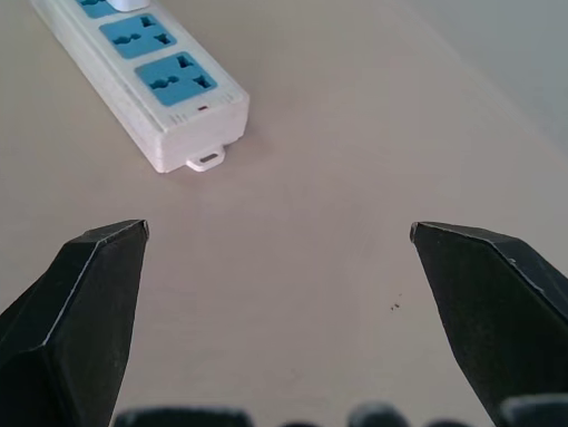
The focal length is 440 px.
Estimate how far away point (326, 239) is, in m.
0.233
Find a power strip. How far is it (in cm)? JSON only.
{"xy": [173, 97], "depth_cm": 22.5}
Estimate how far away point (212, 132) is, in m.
0.237
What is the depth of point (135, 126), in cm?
23.7
